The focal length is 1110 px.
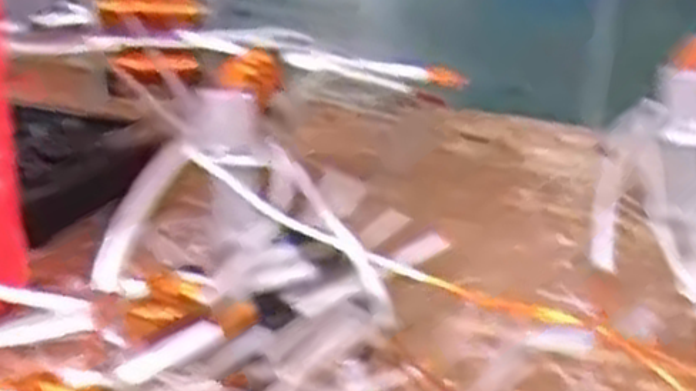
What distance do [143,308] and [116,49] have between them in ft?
2.402

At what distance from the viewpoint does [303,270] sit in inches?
36.72

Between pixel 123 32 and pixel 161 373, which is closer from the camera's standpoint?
pixel 161 373

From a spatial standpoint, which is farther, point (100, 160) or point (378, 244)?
point (100, 160)

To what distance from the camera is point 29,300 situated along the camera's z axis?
2.769ft

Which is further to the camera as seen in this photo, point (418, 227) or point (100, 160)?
point (100, 160)

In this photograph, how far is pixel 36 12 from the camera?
164.3cm

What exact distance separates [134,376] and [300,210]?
0.314 m

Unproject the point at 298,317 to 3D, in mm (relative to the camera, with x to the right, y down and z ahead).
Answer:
(-40, 100, 906)

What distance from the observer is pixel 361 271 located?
933mm

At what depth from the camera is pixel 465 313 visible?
0.933m

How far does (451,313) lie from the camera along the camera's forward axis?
3.056 ft

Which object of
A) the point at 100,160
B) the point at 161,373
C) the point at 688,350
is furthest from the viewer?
the point at 100,160

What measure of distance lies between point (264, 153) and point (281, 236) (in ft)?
0.450

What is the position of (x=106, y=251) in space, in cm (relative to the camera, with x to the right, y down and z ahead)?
(-19.8, 4.6, 91.0)

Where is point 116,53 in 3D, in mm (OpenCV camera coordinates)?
(-313, -192, 1508)

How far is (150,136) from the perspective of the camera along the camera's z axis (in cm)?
111.3

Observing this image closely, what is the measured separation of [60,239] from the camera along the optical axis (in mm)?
1089

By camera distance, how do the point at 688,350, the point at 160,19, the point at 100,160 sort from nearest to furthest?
the point at 688,350 < the point at 100,160 < the point at 160,19

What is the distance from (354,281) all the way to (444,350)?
0.311ft

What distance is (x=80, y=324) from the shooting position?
838 millimetres

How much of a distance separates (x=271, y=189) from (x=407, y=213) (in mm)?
126

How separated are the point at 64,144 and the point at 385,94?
1.230 ft
